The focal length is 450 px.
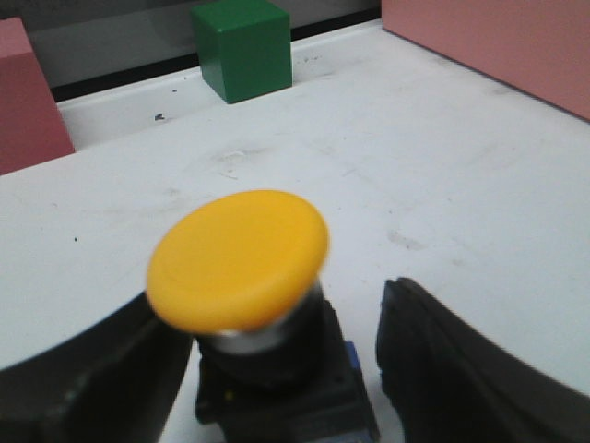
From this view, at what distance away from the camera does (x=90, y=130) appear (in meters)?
0.276

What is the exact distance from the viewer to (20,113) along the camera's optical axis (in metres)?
0.234

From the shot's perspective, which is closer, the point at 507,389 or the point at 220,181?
the point at 507,389

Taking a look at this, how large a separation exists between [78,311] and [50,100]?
0.123 meters

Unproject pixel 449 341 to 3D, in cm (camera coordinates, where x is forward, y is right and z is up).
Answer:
(8.4, 2.8, -2.6)

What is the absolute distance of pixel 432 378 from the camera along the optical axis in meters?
0.090

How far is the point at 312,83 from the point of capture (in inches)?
12.46

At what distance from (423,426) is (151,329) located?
0.195 feet

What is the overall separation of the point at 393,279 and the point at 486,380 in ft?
0.363

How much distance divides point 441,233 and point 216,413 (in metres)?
0.136

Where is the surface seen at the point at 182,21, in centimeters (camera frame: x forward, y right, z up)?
(31.9, -7.9, 12.5)

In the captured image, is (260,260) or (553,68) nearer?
(260,260)

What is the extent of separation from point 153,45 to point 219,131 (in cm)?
9.9

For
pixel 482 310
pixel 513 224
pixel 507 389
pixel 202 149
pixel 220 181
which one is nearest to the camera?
pixel 507 389

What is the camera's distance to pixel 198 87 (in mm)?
315

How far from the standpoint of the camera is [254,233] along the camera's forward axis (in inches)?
3.59

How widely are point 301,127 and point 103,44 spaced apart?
0.150 meters

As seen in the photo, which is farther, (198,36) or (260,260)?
(198,36)

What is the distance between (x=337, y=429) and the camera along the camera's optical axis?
0.331ft

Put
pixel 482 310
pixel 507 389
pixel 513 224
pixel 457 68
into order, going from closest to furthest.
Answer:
pixel 507 389 → pixel 482 310 → pixel 513 224 → pixel 457 68

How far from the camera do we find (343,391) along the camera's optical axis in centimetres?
9.7

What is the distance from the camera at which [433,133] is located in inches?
10.38

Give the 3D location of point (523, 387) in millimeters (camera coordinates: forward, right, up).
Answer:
(69, 34, -28)
